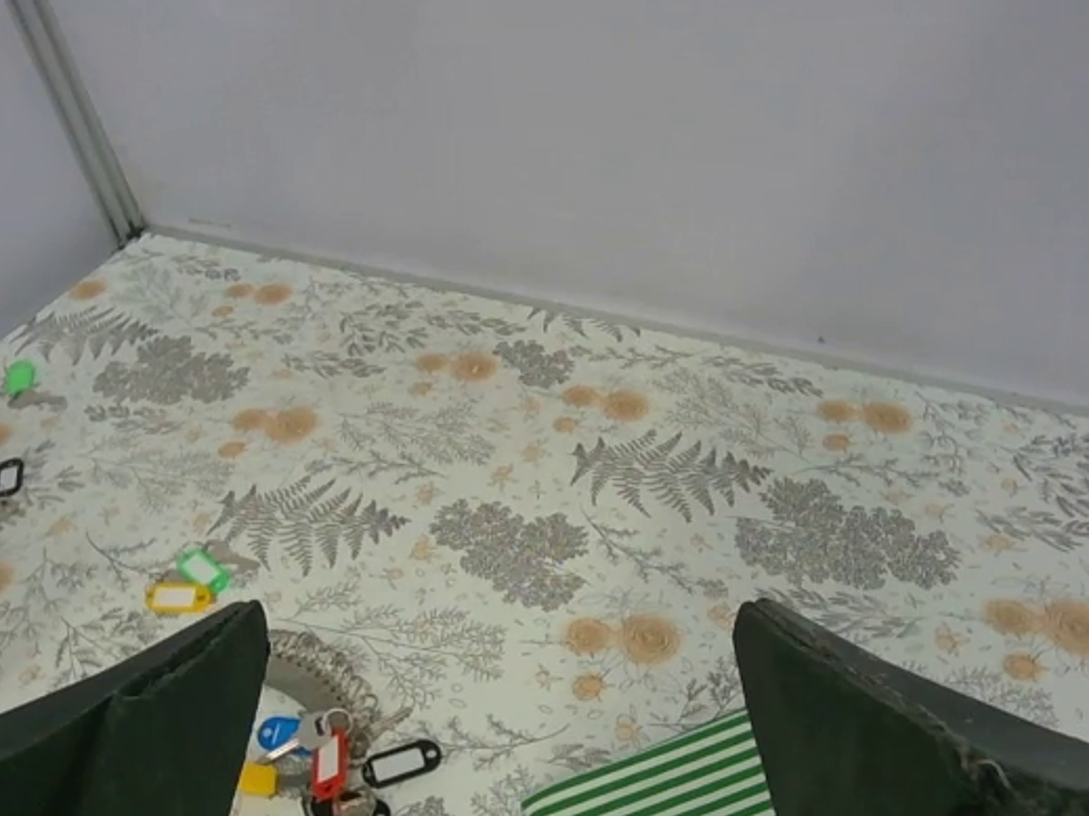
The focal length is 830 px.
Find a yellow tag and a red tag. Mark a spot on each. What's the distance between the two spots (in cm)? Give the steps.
Yellow tag: pixel (171, 598), depth: about 59.1 cm
Red tag: pixel (334, 756), depth: about 48.9 cm
Offset across the image: about 16.2 cm
Depth offset = 59.1 - 48.9 = 10.2 cm
Distance = sqrt(offset across the image^2 + depth offset^2) = sqrt(16.2^2 + 10.2^2) = 19.1 cm
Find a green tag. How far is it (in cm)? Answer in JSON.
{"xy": [198, 567], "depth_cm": 61.1}
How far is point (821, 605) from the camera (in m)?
0.56
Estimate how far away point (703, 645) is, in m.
0.54
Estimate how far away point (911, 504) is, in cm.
61.5
